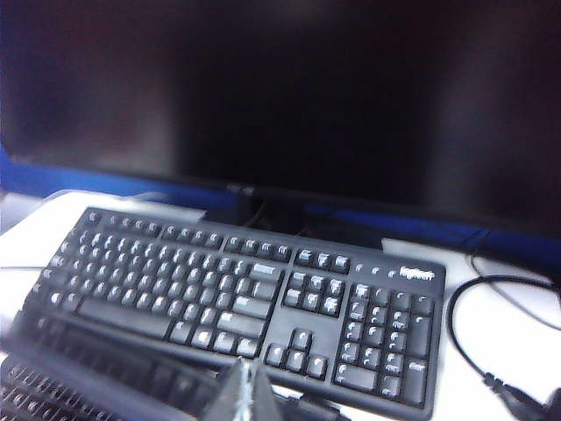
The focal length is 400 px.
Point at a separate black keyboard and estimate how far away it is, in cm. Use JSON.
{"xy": [339, 317], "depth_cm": 37.9}
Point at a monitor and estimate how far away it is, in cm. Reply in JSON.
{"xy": [415, 109], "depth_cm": 27.9}
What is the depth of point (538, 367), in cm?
36.1
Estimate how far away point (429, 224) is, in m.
0.51
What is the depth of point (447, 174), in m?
0.30
